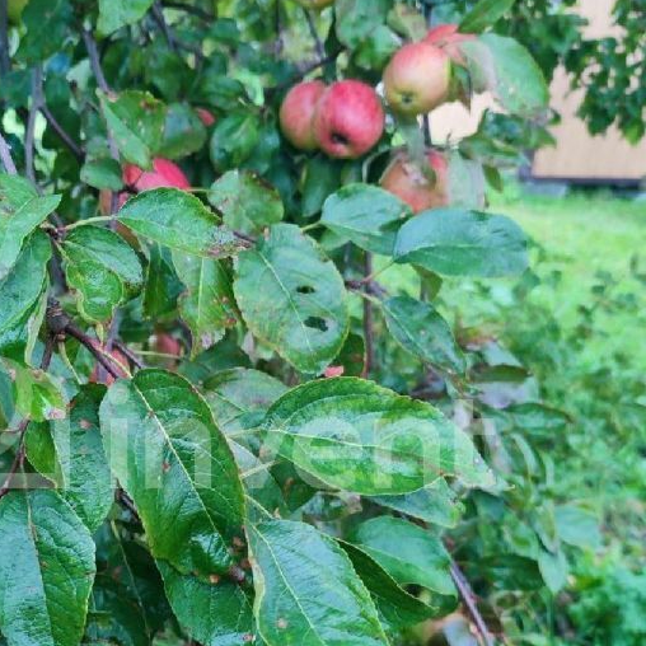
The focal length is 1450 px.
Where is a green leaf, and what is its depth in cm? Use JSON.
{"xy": [369, 439], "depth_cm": 64.5}
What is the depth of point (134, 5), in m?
1.056
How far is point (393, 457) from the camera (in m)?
0.640
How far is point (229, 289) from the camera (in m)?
0.813
